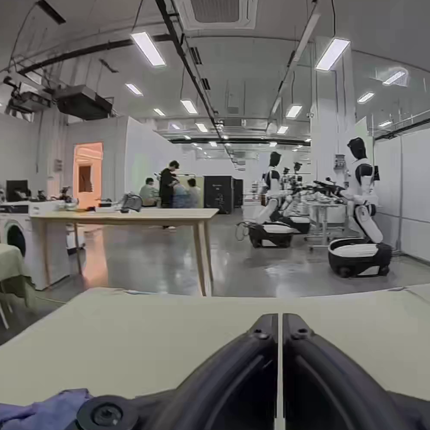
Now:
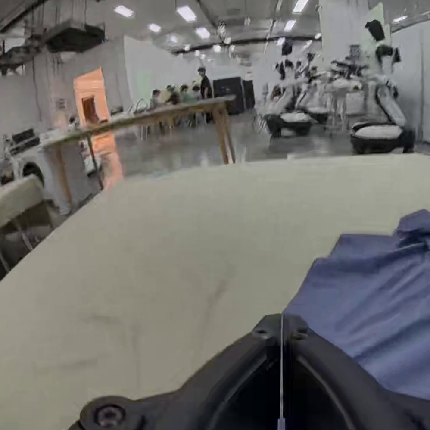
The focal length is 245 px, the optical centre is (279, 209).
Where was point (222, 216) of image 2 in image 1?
[181, 365]
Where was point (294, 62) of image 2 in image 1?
[281, 173]
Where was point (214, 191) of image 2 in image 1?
[179, 330]
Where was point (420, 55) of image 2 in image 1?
[400, 166]
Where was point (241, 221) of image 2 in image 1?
hidden
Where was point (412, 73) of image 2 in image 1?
[392, 184]
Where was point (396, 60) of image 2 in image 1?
[375, 178]
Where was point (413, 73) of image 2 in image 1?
[393, 184]
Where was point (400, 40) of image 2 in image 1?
[383, 150]
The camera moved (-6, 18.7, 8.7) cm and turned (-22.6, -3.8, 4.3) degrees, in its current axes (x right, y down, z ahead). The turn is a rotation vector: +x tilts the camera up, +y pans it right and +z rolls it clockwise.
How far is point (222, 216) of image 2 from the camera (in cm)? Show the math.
Match in image 1: (181, 365)
Lens distortion: too large to triangulate
Depth by eye ≈ 62.8 cm
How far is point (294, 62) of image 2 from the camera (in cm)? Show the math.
Match in image 1: (281, 173)
Lens distortion: too large to triangulate
Depth by eye ≈ 325.1 cm
